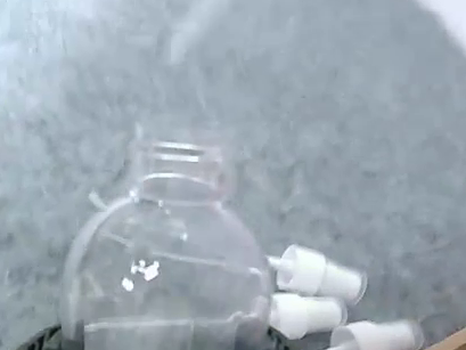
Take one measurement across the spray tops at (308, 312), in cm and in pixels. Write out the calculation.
Actual size ≈ 1.9 cm
Endpoints: (306, 334), (310, 296)
Apparent size = √((310 - 306)² + (334 - 296)²) = 38 px
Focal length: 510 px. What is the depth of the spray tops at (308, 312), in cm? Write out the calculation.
Depth = focal length × actual size / apparent size = 510 × 1.9 / 38 = 25.5 cm
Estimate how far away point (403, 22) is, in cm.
41.3
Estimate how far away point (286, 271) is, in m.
0.262
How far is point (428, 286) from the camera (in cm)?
28.5
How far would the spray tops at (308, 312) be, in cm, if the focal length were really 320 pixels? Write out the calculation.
Depth = focal length × actual size / apparent size = 320 × 1.9 / 38 = 16.0 cm
